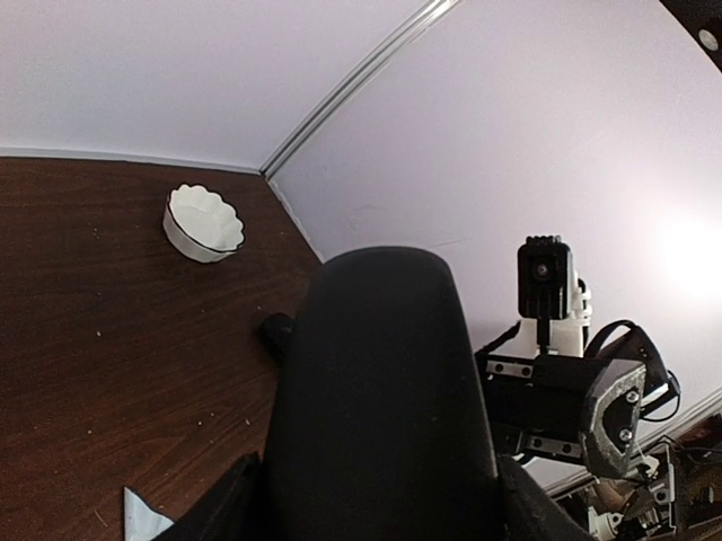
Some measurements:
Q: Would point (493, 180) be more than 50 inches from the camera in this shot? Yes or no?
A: No
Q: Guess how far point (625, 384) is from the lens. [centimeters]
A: Around 15.7 centimeters
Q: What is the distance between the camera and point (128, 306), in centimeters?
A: Around 39.2 centimeters
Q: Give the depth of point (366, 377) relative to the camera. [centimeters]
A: Around 10.3 centimeters
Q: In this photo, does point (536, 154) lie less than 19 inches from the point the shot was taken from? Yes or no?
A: No
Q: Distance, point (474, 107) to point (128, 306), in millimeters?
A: Around 698 millimeters
